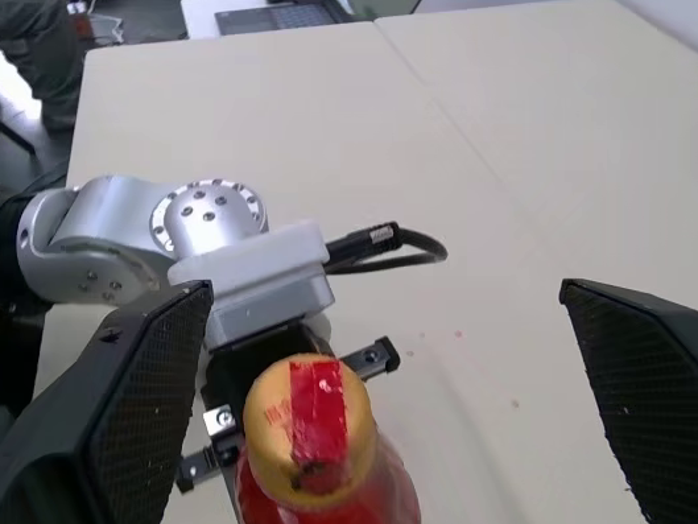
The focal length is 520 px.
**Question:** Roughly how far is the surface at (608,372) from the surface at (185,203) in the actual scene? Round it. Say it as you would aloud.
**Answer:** nineteen centimetres

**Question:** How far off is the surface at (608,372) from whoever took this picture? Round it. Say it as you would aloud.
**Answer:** nine centimetres

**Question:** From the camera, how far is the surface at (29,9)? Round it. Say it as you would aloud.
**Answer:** one hundred thirty centimetres

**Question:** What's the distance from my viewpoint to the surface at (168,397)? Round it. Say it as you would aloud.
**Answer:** eight centimetres

